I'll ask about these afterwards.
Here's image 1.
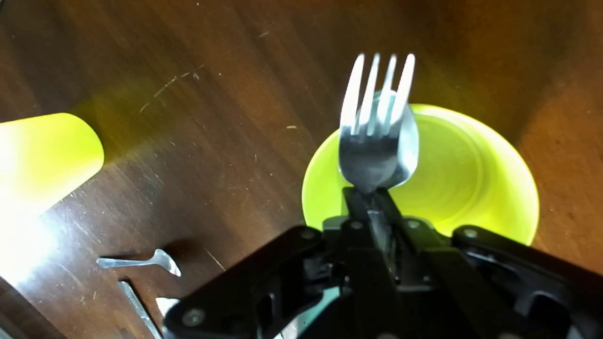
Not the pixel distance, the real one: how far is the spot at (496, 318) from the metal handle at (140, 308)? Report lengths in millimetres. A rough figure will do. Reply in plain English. Roughly 409 millimetres.
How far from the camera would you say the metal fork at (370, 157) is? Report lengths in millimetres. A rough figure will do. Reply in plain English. Approximately 162 millimetres.
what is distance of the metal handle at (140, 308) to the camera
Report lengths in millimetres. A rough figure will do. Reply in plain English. Estimated at 392 millimetres.
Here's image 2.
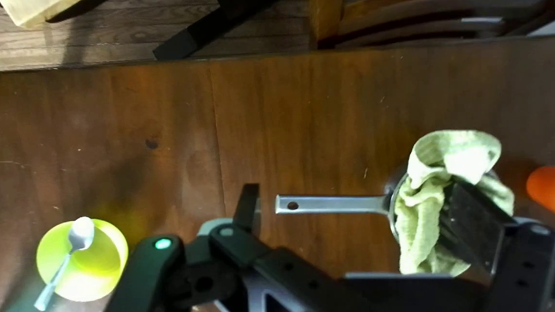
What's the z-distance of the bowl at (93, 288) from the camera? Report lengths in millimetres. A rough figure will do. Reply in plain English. Roughly 539 millimetres from the viewpoint.
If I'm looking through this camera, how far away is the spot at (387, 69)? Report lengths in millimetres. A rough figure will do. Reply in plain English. Somewhere near 514 millimetres.
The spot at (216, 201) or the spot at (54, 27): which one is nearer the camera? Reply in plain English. The spot at (216, 201) is the nearer one.
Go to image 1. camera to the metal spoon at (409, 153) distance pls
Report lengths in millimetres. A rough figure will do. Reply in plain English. That's 167 millimetres.
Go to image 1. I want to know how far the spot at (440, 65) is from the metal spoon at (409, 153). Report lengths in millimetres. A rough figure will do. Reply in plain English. It comes to 59 millimetres.
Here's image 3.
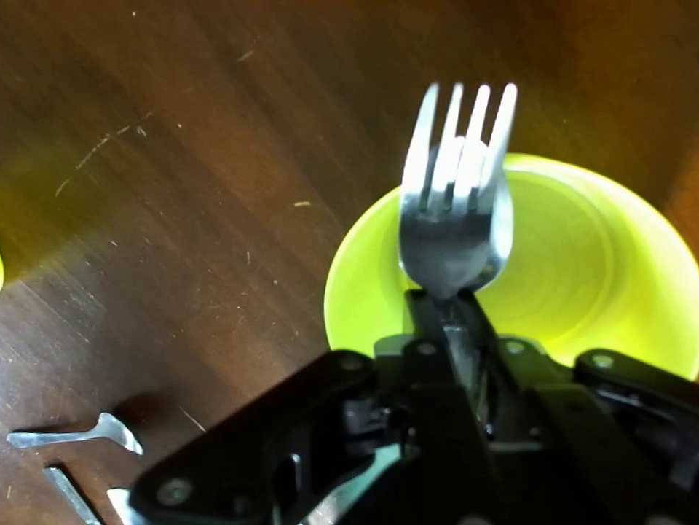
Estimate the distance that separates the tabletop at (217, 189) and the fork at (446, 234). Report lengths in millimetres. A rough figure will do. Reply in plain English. My estimate is 113 millimetres.
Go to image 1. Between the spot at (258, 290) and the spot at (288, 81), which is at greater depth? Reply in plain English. The spot at (288, 81) is further.
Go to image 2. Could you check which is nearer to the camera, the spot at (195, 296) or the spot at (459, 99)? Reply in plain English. The spot at (195, 296) sits closer.
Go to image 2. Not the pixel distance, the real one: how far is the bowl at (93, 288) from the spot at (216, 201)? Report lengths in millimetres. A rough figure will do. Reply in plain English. approx 220 millimetres
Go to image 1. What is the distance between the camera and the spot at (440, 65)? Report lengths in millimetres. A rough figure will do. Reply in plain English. Its depth is about 189 millimetres.
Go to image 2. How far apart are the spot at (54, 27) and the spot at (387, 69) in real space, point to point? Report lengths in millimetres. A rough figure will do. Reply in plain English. 1415 millimetres
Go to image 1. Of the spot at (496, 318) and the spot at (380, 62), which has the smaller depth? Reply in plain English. The spot at (496, 318), by the look of it.
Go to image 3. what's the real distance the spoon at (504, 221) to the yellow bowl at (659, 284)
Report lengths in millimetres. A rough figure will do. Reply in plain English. They're about 59 millimetres apart.
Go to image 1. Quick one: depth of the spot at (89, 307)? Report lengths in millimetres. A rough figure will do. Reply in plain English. Close to 431 millimetres.
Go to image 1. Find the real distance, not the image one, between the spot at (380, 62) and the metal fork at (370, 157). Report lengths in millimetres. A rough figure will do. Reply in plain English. Best guess: 68 millimetres.
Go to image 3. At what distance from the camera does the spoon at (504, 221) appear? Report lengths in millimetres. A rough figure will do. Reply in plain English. Looks like 164 millimetres.
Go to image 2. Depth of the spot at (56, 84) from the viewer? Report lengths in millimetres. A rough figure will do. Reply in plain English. About 523 millimetres.
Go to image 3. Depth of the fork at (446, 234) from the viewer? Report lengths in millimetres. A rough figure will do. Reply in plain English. It's 160 millimetres away.
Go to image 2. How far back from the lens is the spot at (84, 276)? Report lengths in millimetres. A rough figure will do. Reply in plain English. Approximately 554 millimetres.
